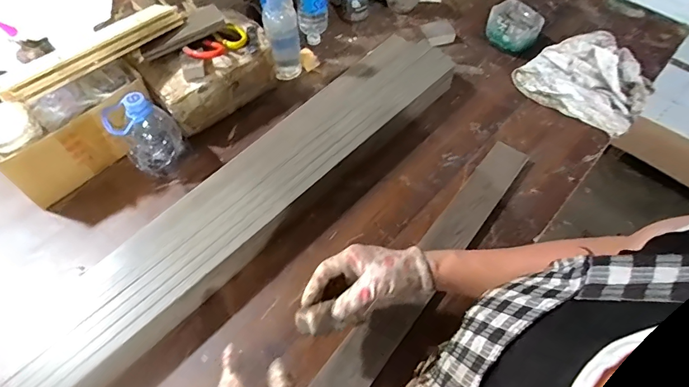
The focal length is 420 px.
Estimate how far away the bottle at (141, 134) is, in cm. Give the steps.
Edge pixels: (119, 100), (177, 169)
Actual span ≈ 14.9 cm
Apparent span = sqrt((177 - 119)^2 + (169 - 100)^2) = 90 px
Distance = focal length * actual span / apparent span = 420 * 14.9 / 90 = 69.5 cm
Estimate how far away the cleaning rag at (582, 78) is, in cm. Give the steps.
Edge pixels: (515, 68), (628, 130)
Actual span ≈ 25.0 cm
Apparent span = sqrt((628 - 515)^2 + (130 - 68)^2) = 129 px
Distance = focal length * actual span / apparent span = 420 * 25.0 / 129 = 81.4 cm
